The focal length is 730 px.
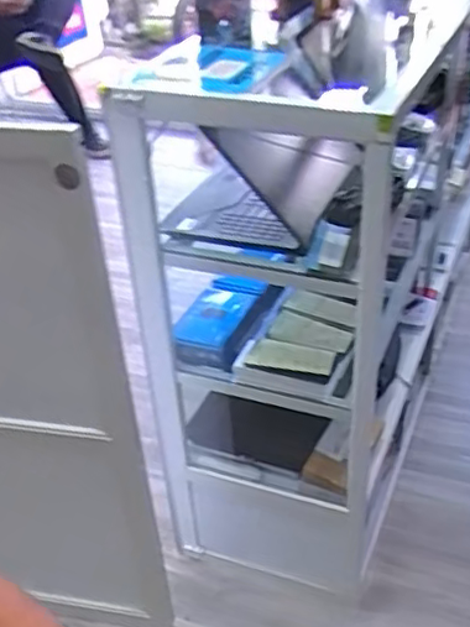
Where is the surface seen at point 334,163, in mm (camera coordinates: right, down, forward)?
(172, -257, 1264)

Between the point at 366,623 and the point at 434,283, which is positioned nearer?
the point at 366,623

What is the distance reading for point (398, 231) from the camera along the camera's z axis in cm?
157.6

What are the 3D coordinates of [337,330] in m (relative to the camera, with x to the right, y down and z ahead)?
(0.190, 0.032, 1.341)

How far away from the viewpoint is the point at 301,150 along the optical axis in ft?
3.911

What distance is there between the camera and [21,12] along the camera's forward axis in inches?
103.79

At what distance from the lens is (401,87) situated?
2241 mm

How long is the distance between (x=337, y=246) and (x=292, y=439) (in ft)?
1.301

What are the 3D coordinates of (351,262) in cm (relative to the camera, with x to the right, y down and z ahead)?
(17.6, -7.6, 109.3)

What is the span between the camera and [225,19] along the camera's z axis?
1113 mm

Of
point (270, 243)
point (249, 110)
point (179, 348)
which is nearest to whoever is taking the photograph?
point (249, 110)

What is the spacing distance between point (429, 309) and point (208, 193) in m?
0.809

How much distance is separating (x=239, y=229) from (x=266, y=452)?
0.446 m

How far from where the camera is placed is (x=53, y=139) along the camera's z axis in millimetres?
866

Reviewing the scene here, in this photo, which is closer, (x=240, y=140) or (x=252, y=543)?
(x=240, y=140)

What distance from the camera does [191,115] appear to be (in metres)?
1.031

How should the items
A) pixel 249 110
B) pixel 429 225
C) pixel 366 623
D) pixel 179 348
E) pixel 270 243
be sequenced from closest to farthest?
pixel 249 110, pixel 270 243, pixel 179 348, pixel 366 623, pixel 429 225

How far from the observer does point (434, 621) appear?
1.546 metres

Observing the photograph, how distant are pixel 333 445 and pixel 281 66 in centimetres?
66.0

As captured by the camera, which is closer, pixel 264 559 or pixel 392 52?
pixel 264 559

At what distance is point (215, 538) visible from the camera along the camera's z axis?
1560mm

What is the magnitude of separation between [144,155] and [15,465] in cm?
64.8

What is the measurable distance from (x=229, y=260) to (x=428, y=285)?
1.064m
